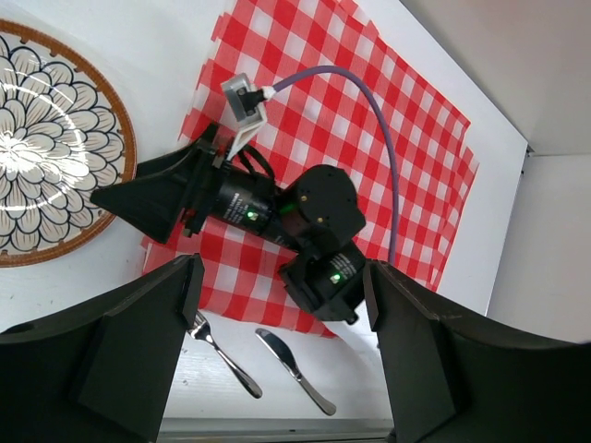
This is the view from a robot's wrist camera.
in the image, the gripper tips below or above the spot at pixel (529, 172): below
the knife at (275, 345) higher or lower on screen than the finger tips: lower
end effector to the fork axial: 102 millimetres
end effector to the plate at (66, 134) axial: 204 millimetres
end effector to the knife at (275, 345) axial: 113 millimetres
